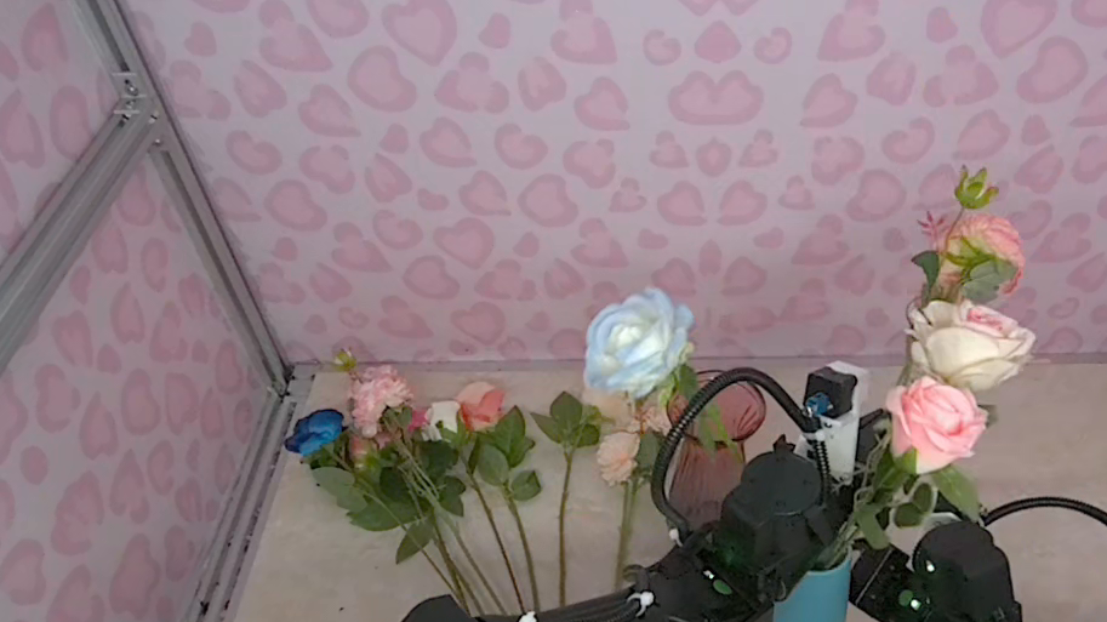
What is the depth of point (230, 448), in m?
1.166
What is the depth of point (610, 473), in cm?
108.2
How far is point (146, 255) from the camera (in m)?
0.985
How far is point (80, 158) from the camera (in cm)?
87.0
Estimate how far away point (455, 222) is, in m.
1.097
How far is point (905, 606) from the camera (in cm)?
80.8
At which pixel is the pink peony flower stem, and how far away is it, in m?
(376, 391), 1.048 m
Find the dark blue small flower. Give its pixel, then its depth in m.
(319, 431), 1.073 m
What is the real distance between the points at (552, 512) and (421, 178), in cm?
41.8
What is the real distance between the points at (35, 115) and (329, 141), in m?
0.277
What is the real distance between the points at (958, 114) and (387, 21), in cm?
61.2
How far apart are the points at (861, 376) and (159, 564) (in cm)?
80.6
